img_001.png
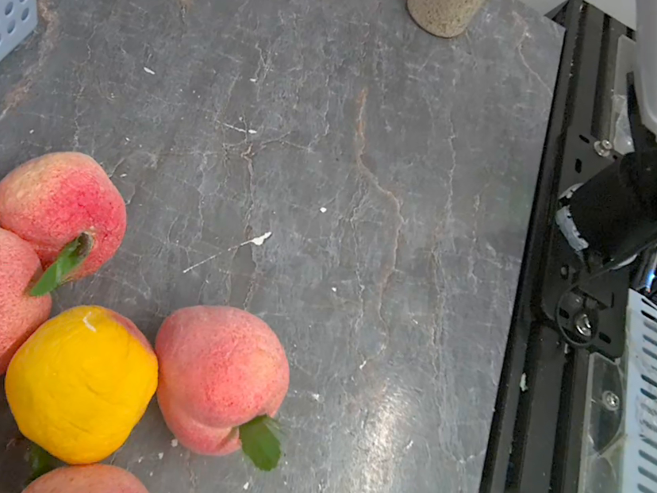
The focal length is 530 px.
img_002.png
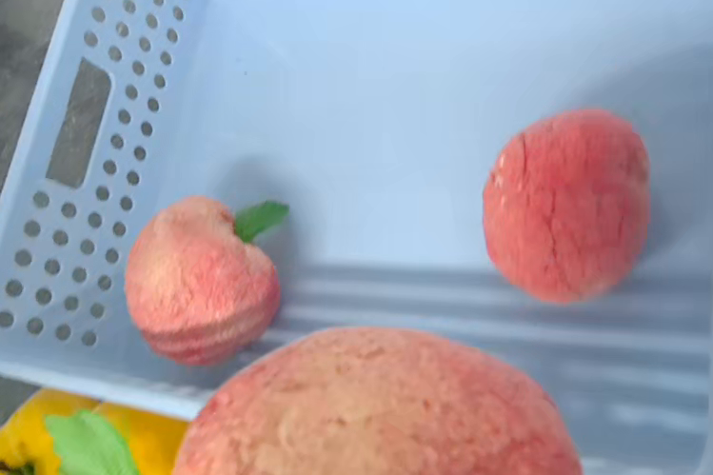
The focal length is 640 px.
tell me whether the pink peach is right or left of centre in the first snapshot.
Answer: left
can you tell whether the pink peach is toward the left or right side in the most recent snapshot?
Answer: right
